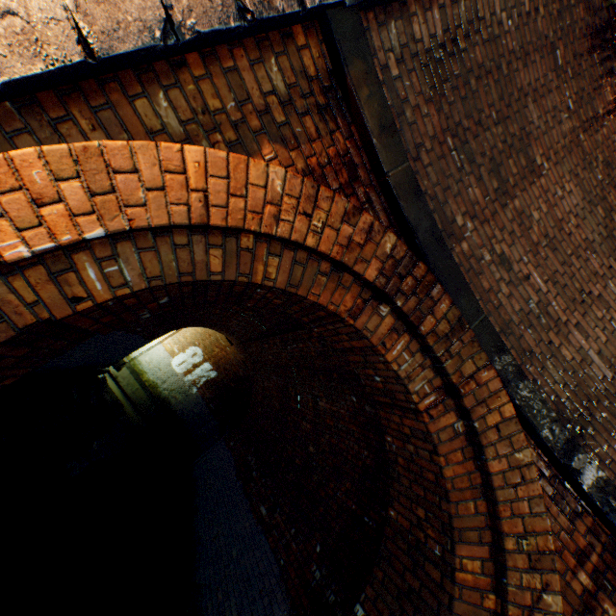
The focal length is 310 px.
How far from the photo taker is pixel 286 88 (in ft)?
6.40

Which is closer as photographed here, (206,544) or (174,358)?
(206,544)

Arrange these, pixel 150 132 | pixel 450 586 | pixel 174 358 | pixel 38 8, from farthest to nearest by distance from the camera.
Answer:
1. pixel 174 358
2. pixel 450 586
3. pixel 150 132
4. pixel 38 8

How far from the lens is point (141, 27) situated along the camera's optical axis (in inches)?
54.1

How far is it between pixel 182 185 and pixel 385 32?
1986 millimetres

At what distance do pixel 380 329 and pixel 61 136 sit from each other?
215 cm

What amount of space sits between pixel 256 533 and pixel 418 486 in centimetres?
438

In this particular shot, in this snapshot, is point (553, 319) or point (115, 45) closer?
point (115, 45)

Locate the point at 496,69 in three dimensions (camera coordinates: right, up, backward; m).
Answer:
(1.80, 2.28, -2.95)

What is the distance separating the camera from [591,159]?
3707 millimetres

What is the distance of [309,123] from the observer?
205cm

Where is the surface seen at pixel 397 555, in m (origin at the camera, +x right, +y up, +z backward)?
(0.77, -2.13, -2.65)

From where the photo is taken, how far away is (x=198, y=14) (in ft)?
4.86

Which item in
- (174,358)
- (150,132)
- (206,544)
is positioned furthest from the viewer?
(174,358)

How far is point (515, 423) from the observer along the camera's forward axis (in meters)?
2.42

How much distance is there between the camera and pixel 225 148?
1806 millimetres

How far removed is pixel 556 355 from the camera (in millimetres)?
2922

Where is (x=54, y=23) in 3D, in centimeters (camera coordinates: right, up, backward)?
(-101, 113, -123)

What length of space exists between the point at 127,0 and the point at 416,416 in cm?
298

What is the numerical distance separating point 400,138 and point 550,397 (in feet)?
8.55

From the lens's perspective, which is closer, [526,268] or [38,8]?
[38,8]

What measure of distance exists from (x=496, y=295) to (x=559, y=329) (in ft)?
2.74

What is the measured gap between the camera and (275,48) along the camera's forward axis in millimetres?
1882
